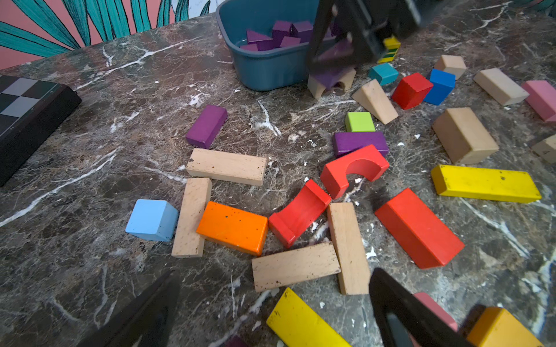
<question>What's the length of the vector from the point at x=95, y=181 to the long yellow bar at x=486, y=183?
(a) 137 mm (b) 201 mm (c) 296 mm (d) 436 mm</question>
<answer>d</answer>
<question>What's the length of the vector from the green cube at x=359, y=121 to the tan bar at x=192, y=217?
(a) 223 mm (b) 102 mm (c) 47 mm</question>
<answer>a</answer>
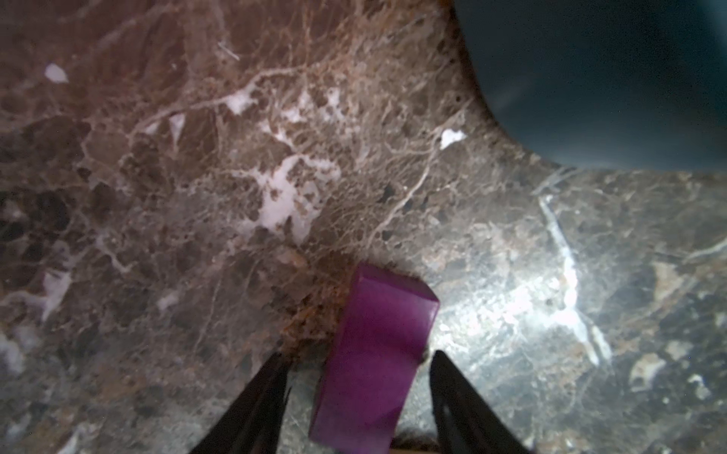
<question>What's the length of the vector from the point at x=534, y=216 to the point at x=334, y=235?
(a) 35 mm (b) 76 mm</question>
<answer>b</answer>
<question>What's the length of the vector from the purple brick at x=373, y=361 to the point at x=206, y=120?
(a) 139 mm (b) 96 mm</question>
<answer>b</answer>
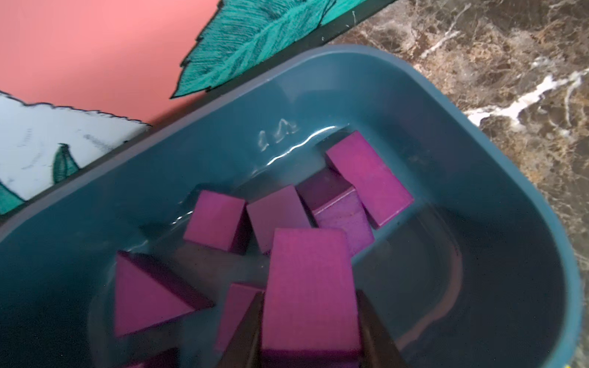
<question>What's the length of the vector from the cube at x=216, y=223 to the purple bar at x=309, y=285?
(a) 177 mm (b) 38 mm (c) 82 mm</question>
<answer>c</answer>
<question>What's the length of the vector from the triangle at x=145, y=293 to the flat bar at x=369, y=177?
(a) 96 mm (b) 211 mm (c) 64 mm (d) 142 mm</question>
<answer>d</answer>
